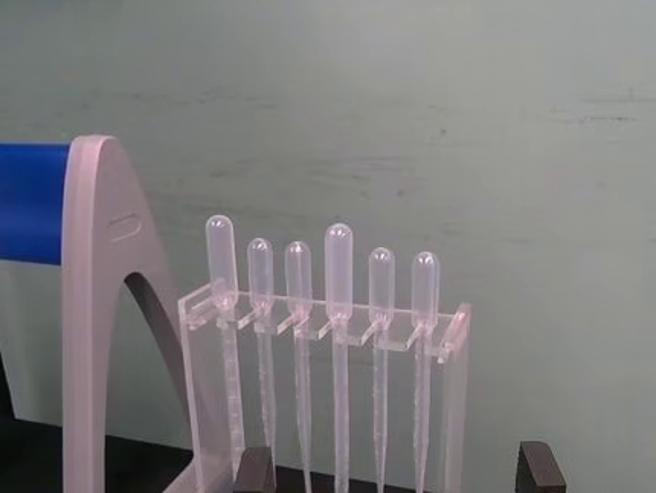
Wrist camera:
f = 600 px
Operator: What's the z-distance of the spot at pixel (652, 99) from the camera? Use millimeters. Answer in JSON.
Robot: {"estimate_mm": 589}
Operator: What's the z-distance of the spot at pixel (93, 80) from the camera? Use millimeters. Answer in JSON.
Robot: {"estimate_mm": 785}
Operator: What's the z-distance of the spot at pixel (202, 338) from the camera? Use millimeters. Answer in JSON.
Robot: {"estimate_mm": 338}
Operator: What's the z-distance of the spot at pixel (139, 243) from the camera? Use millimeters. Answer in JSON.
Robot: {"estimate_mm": 366}
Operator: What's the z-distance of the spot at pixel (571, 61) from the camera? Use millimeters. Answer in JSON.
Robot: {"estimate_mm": 605}
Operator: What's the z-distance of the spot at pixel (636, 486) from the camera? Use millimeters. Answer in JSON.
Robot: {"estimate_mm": 703}
